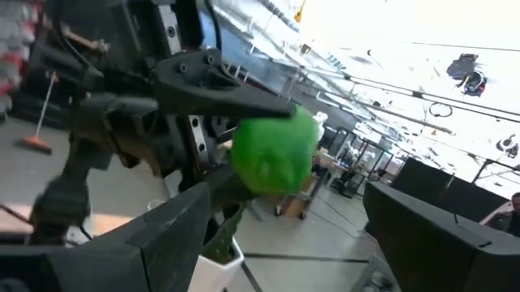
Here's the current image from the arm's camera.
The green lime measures 4.5 cm across.
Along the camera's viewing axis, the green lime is 13.5 cm out.
